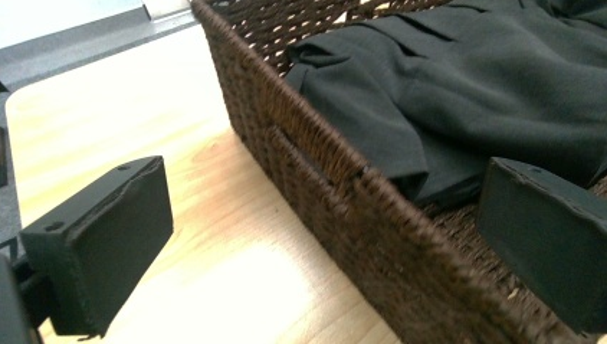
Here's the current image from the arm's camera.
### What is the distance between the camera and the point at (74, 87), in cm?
It's 34.8 centimetres away.

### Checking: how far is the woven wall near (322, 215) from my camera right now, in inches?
Around 7.9 inches.

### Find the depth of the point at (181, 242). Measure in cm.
About 24.5 centimetres.

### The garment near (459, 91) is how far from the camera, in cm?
22.0 centimetres, roughly.

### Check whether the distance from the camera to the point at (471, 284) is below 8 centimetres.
no

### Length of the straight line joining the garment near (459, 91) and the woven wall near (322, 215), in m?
Close to 0.131 metres.

